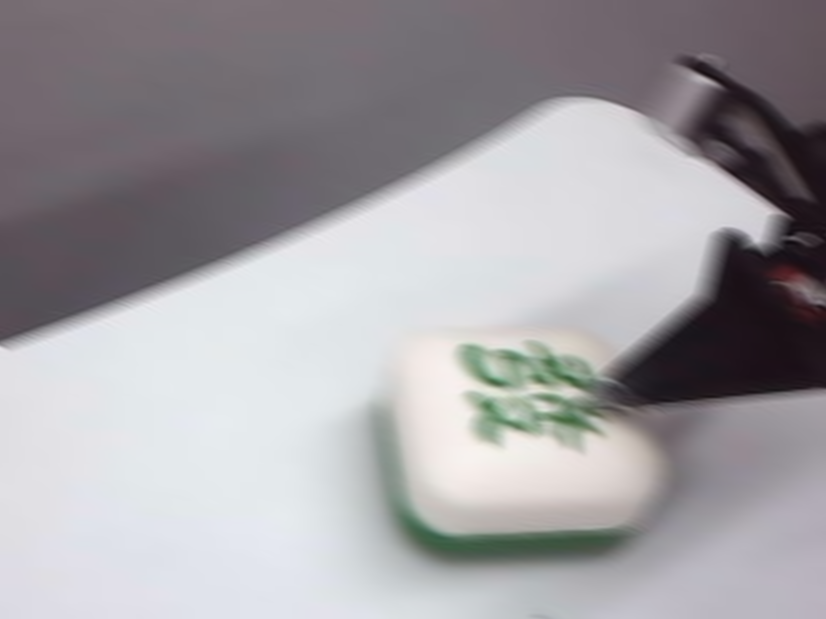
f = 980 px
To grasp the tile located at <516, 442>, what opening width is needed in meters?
~0.097 m
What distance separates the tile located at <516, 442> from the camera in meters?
~0.372 m
